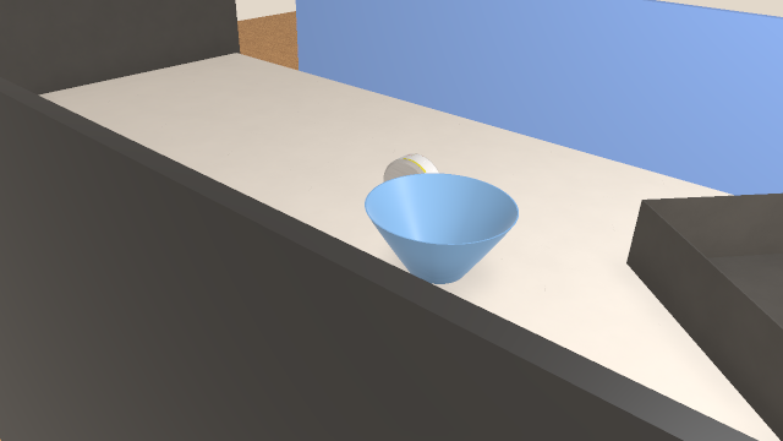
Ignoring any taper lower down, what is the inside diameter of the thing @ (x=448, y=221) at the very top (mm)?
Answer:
175
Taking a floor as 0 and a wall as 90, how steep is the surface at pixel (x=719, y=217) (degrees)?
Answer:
90
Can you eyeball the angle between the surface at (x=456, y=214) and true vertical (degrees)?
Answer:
32
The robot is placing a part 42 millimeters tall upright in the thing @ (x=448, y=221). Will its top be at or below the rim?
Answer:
yes
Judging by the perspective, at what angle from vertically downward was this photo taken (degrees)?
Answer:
61
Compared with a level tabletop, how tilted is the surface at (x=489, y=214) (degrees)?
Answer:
58
